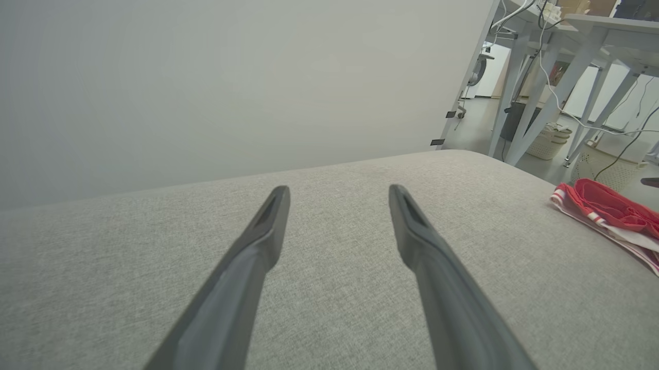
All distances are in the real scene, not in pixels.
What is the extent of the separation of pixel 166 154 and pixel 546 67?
1.537 m

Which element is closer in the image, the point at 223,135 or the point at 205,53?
the point at 205,53

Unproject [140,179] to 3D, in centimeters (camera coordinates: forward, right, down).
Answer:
(45.0, -34.4, 0.6)

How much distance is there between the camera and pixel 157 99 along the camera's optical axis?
40.5 centimetres

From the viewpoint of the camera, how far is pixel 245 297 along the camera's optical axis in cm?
6.5

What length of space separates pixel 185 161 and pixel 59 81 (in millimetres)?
207

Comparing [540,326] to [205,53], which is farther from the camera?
[205,53]

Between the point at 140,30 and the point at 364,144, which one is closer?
the point at 140,30

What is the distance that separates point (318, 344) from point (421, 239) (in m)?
0.107

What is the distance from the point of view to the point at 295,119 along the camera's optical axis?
1.757ft

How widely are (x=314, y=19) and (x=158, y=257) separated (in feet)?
1.483

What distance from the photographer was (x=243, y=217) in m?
0.231

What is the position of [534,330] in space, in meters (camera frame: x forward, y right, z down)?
(0.170, 0.147, 0.110)

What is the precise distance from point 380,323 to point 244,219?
0.141 m

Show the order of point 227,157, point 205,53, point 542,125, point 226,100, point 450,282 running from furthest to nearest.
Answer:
point 542,125 > point 227,157 > point 226,100 > point 205,53 > point 450,282

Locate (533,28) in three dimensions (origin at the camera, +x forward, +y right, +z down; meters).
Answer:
(0.977, 0.831, -0.603)

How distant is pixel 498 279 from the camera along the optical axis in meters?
0.207

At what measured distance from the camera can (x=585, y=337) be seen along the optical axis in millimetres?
171

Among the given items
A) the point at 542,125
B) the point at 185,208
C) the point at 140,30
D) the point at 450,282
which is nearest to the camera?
the point at 450,282

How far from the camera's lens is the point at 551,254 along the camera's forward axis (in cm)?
25.1

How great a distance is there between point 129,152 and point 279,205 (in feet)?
1.527

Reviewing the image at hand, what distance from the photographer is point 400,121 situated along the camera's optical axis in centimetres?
68.6

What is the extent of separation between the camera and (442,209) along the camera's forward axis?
0.292 metres
